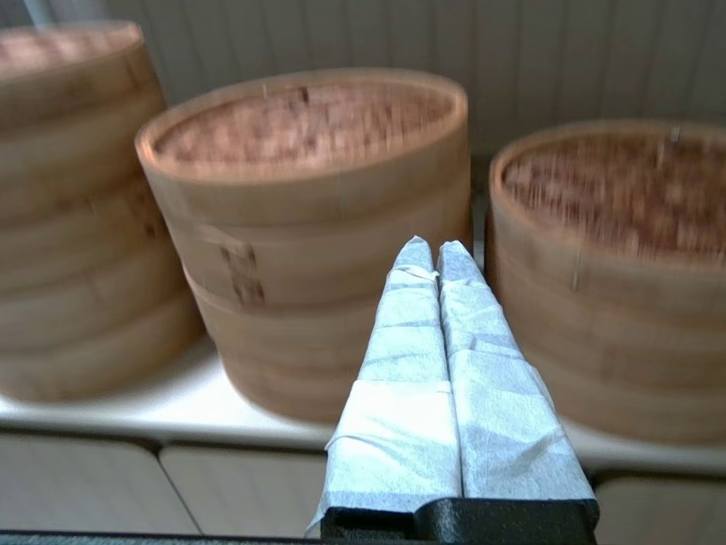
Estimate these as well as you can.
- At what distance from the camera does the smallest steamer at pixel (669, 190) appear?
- Maybe 14.5 inches.
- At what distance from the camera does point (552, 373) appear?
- Maybe 15.9 inches.
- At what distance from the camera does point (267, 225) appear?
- Maybe 13.3 inches.
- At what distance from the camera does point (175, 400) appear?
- Maybe 20.2 inches.
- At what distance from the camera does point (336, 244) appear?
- Maybe 13.5 inches.
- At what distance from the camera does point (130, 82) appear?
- Maybe 17.2 inches.
